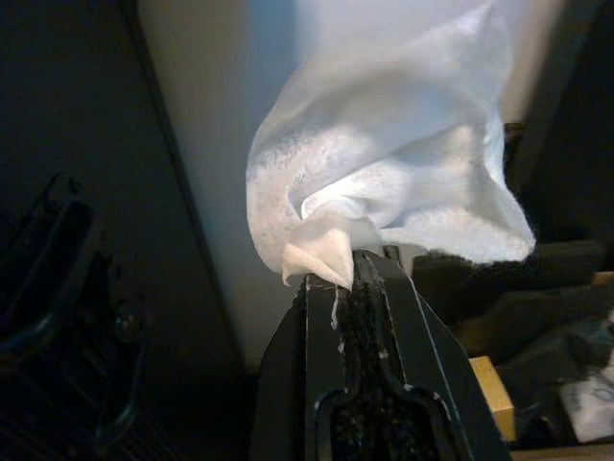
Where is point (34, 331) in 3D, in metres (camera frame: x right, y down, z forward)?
(-0.113, 0.042, 0.162)

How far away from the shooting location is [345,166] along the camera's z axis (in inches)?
3.94

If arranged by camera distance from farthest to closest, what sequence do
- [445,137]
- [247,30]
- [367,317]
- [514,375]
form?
[514,375] → [247,30] → [445,137] → [367,317]

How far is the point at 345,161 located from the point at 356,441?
0.211 ft

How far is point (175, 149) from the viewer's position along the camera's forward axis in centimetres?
48.4

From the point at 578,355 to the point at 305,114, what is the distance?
0.567m

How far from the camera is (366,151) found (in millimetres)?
101

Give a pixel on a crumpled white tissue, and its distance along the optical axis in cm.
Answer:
[393,162], 10.3 cm

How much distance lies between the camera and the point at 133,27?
0.374m

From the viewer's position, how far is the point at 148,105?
15.82 inches

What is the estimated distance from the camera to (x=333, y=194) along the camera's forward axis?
0.100m

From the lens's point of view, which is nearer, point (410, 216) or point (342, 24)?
point (410, 216)

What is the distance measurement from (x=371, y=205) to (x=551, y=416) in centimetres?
60.3

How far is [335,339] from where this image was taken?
6.9 cm

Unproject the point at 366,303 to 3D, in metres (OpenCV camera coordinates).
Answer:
(0.011, 0.014, 0.076)

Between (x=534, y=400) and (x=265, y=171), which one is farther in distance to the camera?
(x=534, y=400)

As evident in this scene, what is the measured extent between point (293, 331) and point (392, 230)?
4.3cm

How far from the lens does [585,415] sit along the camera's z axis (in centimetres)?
52.1
